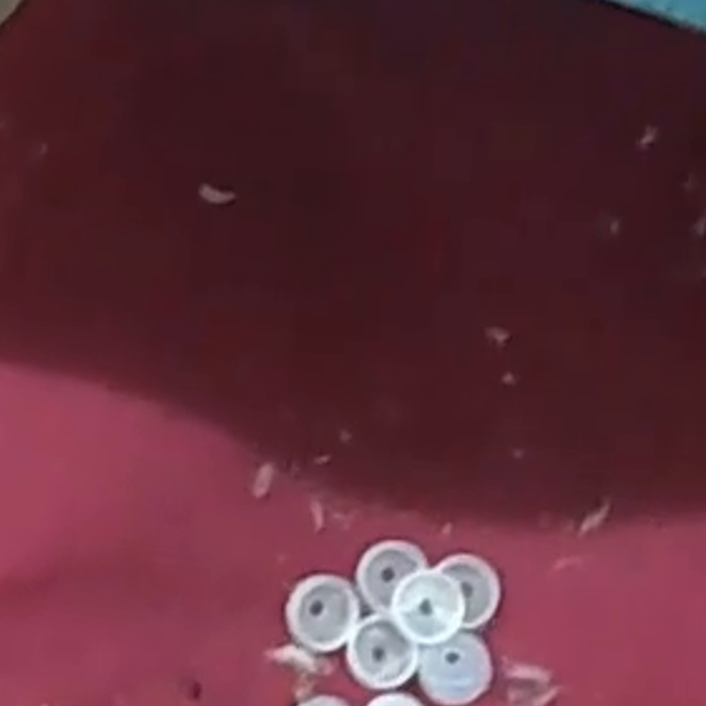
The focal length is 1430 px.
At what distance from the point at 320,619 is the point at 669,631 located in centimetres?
7.9

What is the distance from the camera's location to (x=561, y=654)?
33.5 centimetres

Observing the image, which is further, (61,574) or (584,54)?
(584,54)

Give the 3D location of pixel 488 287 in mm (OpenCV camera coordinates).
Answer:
(33, -16, 350)

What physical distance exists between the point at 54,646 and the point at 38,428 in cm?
4.7

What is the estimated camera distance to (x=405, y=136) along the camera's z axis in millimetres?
346

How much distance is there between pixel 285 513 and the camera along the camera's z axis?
13.24 inches

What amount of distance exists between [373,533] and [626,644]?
0.207 feet

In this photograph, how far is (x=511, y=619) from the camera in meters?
0.342

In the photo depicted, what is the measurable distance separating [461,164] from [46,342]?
108mm

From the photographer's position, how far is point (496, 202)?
0.350 metres

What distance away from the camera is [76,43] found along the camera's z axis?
34.0 cm

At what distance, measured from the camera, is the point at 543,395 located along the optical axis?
13.76 inches

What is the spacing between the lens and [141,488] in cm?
32.2

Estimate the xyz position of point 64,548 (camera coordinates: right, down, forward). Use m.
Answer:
(-0.063, 0.042, 0.314)

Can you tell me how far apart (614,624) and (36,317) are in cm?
14.8

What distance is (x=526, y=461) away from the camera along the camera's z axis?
0.348 meters

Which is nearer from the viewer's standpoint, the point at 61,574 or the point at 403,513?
the point at 61,574

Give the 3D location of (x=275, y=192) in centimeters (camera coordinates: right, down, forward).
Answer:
(-1.8, -3.8, 33.4)

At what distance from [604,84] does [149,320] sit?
0.413 feet

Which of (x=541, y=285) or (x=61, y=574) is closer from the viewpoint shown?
(x=61, y=574)
